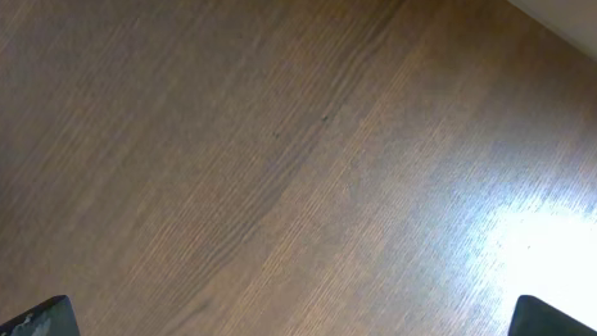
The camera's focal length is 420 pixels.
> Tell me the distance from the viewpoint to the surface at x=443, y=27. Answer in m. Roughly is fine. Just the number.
0.37
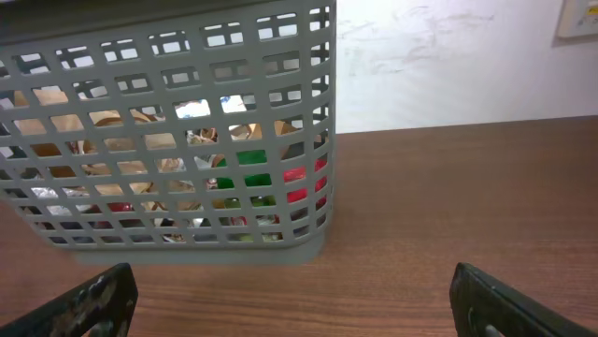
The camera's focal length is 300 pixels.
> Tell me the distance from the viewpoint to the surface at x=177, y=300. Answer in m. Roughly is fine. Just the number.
0.31
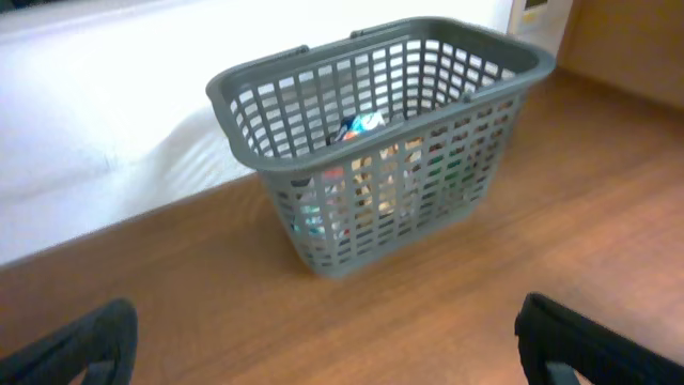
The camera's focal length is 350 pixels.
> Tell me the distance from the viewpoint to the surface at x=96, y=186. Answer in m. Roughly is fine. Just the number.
0.65
